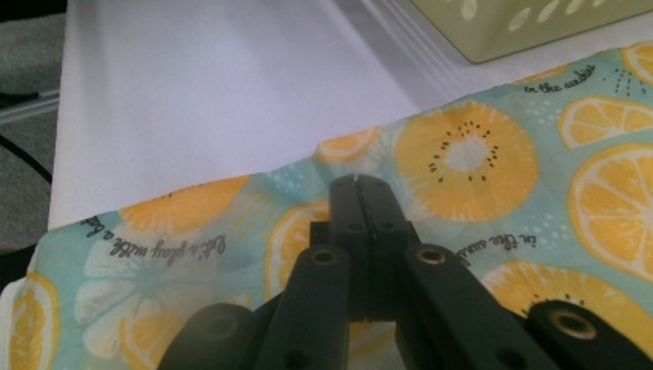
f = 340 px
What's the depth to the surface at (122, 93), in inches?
5.7
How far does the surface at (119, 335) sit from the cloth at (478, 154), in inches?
4.9
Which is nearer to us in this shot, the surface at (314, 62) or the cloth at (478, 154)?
cloth at (478, 154)
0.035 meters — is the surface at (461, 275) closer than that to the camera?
no
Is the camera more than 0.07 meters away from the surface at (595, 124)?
yes
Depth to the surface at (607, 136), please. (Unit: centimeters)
11.6
